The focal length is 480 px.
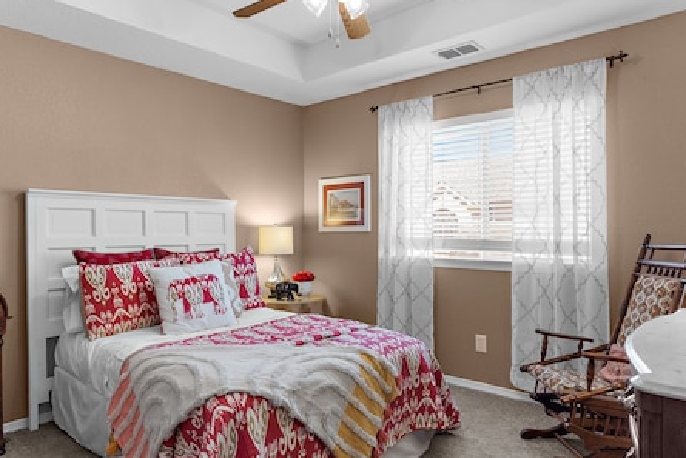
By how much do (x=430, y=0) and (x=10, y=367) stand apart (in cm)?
371

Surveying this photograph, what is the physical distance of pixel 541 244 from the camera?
3.46 metres

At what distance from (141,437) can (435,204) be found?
2.88 m

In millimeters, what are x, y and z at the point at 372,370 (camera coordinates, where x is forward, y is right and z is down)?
(2343, 140, 689)

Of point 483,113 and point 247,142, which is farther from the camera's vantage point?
point 247,142

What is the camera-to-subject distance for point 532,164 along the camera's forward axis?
351 centimetres

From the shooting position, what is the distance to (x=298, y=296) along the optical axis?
438 cm

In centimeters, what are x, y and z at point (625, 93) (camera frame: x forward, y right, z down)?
(319, 182, -87)

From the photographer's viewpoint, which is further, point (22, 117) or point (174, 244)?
point (174, 244)

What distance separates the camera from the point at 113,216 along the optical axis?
346 centimetres

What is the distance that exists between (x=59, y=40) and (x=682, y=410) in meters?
3.84

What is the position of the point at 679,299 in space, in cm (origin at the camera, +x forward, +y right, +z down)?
(258, 175, 37)

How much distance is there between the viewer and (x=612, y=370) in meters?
2.73

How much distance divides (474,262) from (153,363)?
8.35 feet

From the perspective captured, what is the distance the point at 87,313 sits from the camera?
9.12 ft

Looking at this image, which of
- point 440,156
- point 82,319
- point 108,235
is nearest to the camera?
point 82,319

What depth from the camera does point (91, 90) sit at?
342cm

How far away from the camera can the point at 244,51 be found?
3.73 meters

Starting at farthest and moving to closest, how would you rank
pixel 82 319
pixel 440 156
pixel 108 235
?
1. pixel 440 156
2. pixel 108 235
3. pixel 82 319

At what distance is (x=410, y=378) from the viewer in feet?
8.59

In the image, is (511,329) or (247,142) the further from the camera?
(247,142)

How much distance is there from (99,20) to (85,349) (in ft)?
6.55

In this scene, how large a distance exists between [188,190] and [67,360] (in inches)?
64.6
